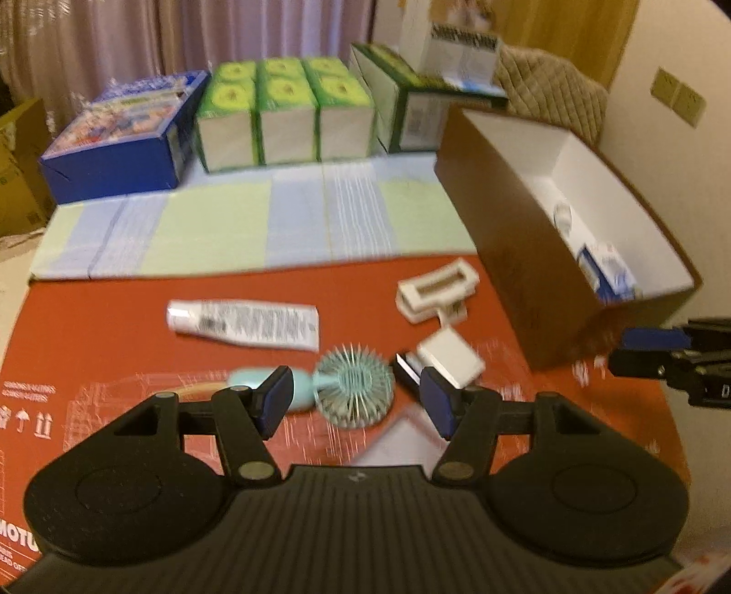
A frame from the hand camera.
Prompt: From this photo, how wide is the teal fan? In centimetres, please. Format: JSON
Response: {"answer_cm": 5.8}

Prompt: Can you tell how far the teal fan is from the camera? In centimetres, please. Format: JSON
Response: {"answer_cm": 24.5}

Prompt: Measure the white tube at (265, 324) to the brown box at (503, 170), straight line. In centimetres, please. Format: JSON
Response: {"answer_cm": 28.0}

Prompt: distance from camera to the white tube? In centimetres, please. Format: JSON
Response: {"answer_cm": 29.7}

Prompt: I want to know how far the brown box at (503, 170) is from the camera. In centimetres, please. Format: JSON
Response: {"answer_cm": 31.4}

